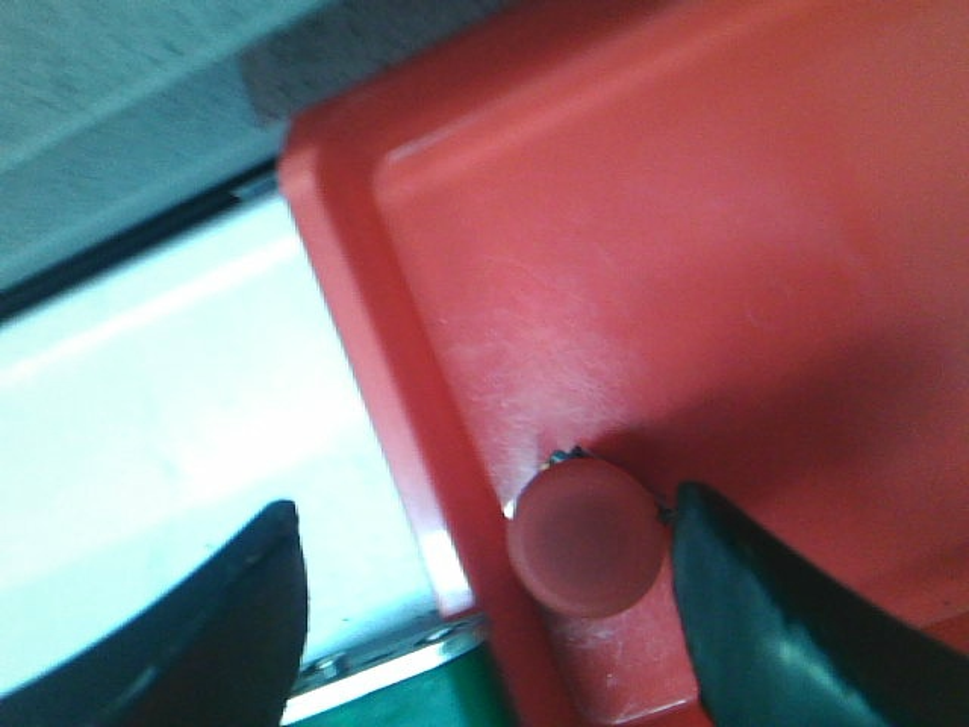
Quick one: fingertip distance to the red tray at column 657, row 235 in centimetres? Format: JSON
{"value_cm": 17.3}

